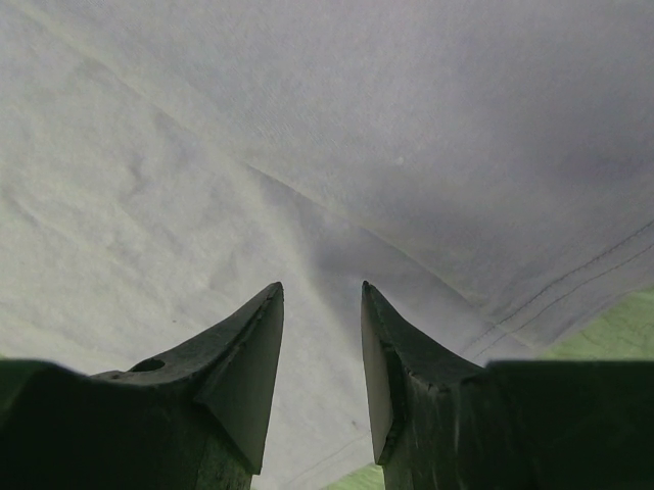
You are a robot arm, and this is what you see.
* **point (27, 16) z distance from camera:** 14.3 cm
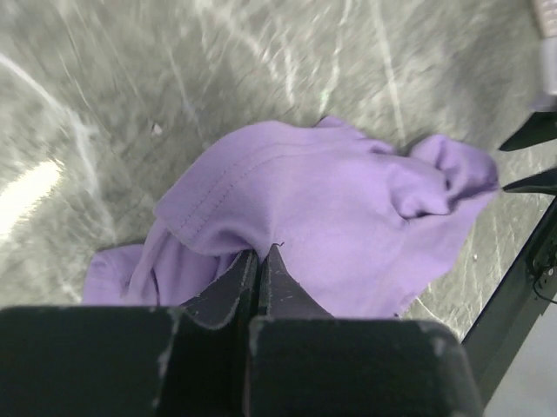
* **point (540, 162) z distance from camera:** 44.9 cm
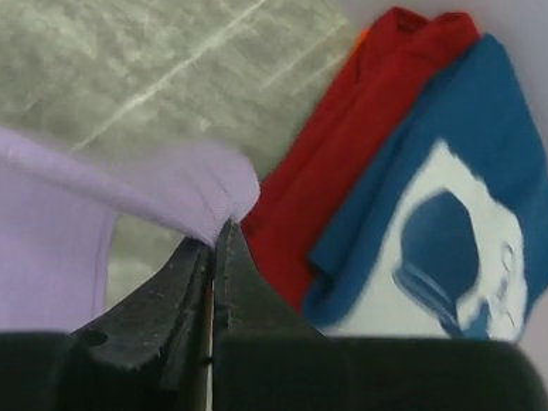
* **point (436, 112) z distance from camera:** 33.0 cm
